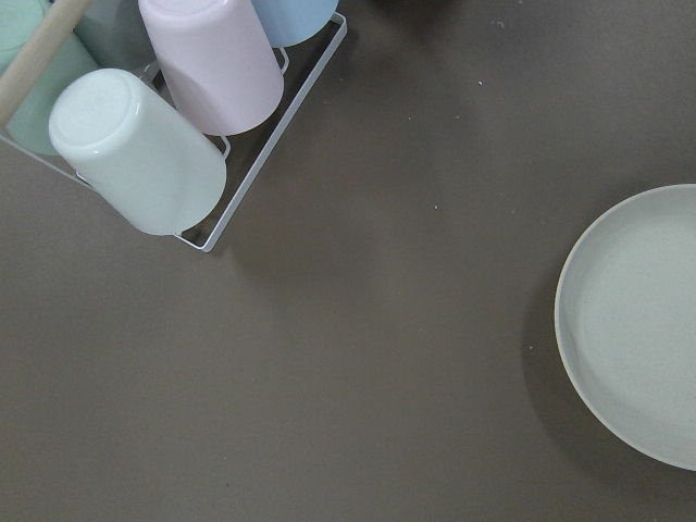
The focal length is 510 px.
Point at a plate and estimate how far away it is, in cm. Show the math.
Location: (626, 285)
Endpoints: (625, 200), (625, 440)
Apparent span = 440 - 200 = 240 px
Physical span ~ 16.9 cm
Depth = focal length * physical span / apparent span = 510 * 16.9 / 240 = 35.9 cm
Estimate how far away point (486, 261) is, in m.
0.39
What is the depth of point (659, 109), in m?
0.40
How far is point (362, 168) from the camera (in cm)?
41.5
